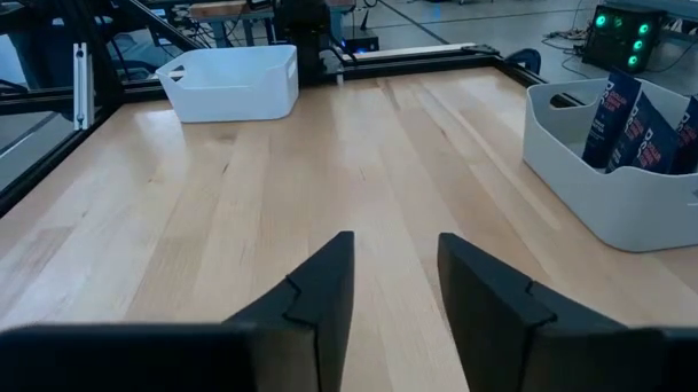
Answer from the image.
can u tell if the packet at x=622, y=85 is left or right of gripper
right
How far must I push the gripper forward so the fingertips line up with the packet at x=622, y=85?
About 11.1 in.
